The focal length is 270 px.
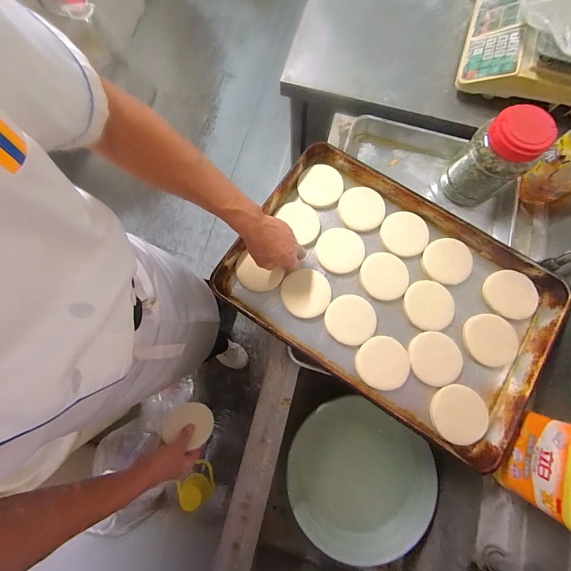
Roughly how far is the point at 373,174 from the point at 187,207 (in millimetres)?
1266

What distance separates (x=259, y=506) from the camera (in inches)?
20.95

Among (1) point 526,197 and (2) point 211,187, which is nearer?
(2) point 211,187

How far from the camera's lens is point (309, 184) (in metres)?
0.59

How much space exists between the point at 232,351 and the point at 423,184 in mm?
1022

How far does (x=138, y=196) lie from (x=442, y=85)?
1.48m

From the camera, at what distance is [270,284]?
55.0 centimetres

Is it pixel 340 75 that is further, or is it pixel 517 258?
pixel 340 75

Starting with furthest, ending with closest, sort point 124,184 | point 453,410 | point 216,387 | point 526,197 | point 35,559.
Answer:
point 124,184 > point 216,387 > point 526,197 > point 453,410 > point 35,559

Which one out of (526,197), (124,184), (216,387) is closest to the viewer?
(526,197)

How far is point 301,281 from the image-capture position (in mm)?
544

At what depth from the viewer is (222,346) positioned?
1.25 meters

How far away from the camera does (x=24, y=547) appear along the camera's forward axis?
344 millimetres

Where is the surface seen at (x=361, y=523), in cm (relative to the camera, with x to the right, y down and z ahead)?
(18.8, 58.9, 66.6)

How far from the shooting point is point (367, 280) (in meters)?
0.56

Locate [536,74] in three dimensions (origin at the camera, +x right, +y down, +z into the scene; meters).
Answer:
(0.597, -0.503, 0.611)

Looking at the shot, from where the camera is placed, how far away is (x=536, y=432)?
0.47 m

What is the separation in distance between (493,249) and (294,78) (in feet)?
2.07

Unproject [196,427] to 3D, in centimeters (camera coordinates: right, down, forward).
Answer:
(-19.1, 30.4, 57.9)

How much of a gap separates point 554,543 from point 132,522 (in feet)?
3.88

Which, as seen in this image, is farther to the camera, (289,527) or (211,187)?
(289,527)

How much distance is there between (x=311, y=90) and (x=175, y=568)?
4.839 feet

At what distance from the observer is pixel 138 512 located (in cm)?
97.3
